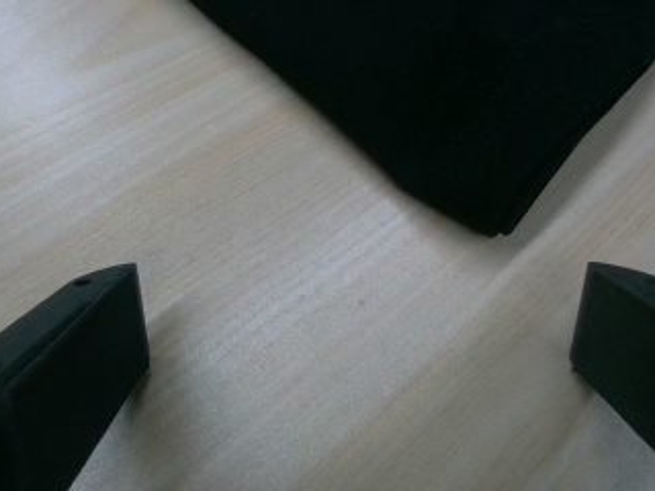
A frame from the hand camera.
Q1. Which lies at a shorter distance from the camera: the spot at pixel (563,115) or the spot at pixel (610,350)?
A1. Comparing how far the spot at pixel (563,115) and the spot at pixel (610,350) are from the camera, the nearer is the spot at pixel (610,350).

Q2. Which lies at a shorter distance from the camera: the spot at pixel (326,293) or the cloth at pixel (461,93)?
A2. Comparing how far the spot at pixel (326,293) and the cloth at pixel (461,93) are from the camera, the nearer is the spot at pixel (326,293).

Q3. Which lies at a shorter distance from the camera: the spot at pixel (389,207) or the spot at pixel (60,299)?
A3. Comparing how far the spot at pixel (389,207) and the spot at pixel (60,299) are from the camera, the nearer is the spot at pixel (60,299).

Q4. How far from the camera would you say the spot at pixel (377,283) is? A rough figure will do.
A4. The depth of the spot at pixel (377,283) is 0.11 metres.

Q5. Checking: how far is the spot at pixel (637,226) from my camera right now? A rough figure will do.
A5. The z-distance from the camera to the spot at pixel (637,226) is 0.12 metres.

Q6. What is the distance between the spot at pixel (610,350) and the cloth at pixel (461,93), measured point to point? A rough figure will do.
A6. Taking depth into account, the spot at pixel (610,350) and the cloth at pixel (461,93) are 0.08 metres apart.

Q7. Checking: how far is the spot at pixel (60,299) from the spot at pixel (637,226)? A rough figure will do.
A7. The spot at pixel (60,299) and the spot at pixel (637,226) sit about 0.14 metres from each other.

